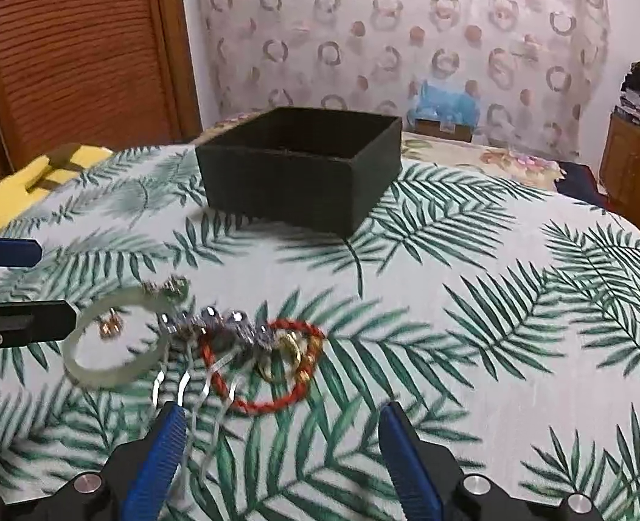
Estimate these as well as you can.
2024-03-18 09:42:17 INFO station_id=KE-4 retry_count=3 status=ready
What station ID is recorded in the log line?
KE-4
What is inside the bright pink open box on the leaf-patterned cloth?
The box is black, not pink, and its contents are not clearly visible.
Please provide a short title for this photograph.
Jewellery and an Open Box on Leaf-Patterned Fabric
Point (x=232, y=417) and the silver hair comb near (x=240, y=326): which one is nearer to the camera?
Point (x=232, y=417)
Now determine: point (x=486, y=124) or point (x=160, y=244), which is farther from the camera?
Point (x=486, y=124)
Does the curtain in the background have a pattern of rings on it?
Yes, the curtain is decorated with rings.
What's the additional depth of point (x=292, y=261) compared with point (x=474, y=332), in metres?
0.05 meters
